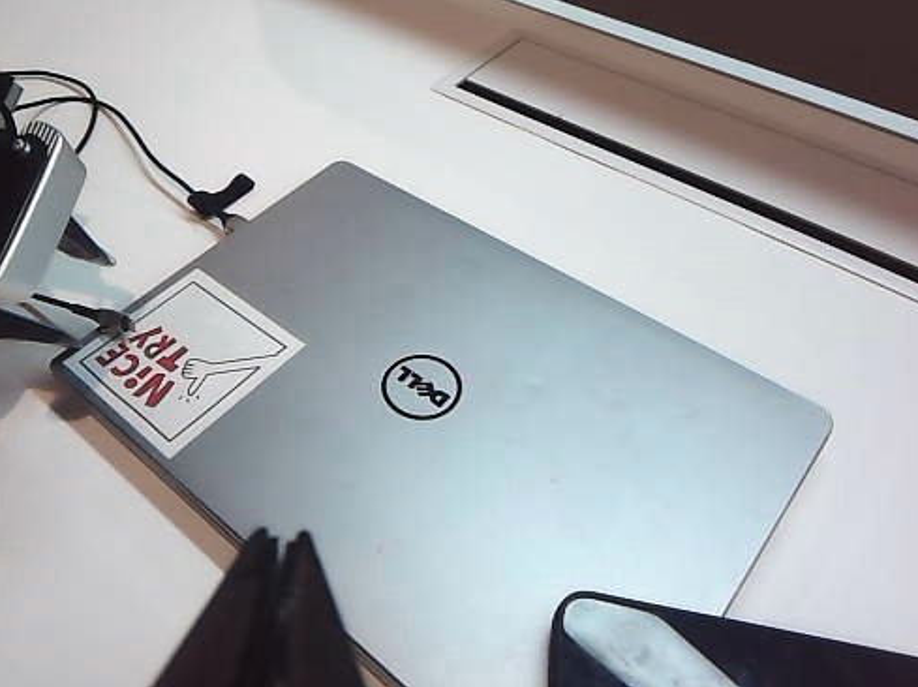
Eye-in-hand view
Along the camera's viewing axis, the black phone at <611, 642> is 33.3 centimeters out.
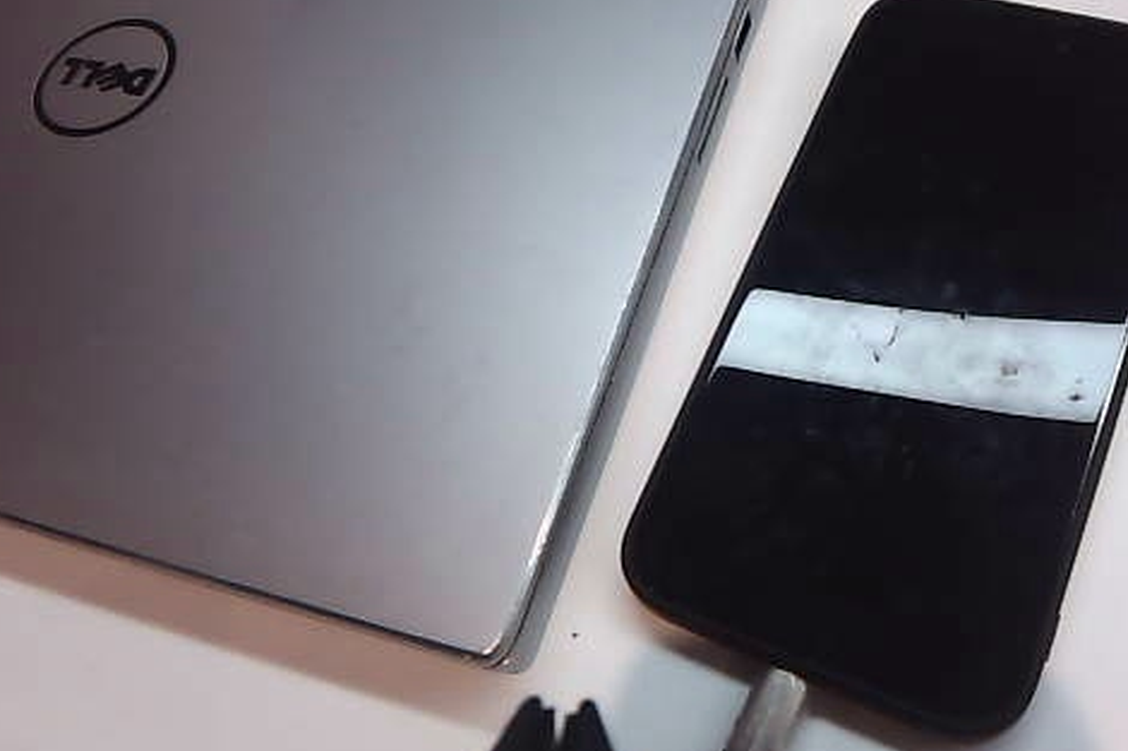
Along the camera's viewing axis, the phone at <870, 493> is 21.0 centimeters out.
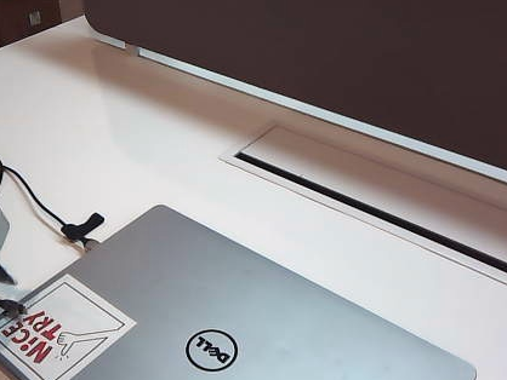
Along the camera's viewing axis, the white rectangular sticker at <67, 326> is 45.3 centimeters out.
